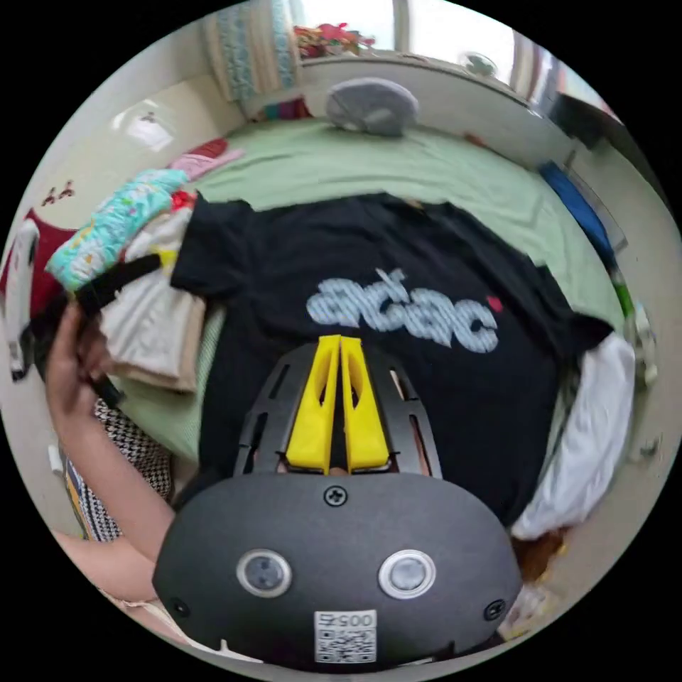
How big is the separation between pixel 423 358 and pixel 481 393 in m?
0.097

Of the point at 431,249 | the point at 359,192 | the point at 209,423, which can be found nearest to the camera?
the point at 209,423

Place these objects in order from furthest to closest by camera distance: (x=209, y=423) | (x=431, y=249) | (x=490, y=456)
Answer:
(x=431, y=249) > (x=209, y=423) > (x=490, y=456)

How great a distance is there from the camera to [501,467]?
0.186 meters

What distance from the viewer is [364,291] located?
289mm

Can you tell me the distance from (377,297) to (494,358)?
19.4 centimetres

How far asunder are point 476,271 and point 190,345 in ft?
1.585

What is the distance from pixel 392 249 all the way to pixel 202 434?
0.437 metres

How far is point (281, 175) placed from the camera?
421 millimetres

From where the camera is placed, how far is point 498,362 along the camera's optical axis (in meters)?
0.231

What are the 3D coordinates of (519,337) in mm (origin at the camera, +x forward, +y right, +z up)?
(236, 279, 13)

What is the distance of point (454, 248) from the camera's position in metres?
0.290

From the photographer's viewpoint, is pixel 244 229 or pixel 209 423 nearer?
pixel 209 423

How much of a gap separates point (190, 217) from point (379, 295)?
1.079ft

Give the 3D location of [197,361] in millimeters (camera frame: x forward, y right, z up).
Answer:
(279, -242, -27)

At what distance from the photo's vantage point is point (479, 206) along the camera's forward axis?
1.148ft

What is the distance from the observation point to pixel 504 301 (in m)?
0.257

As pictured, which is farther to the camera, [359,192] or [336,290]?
[359,192]

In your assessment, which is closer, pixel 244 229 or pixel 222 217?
pixel 222 217

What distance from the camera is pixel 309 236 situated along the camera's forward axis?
0.324 m

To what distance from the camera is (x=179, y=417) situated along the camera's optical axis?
0.864 ft

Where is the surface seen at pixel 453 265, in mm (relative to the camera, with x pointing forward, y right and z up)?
(288, 189, 136)

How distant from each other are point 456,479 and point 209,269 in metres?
0.468
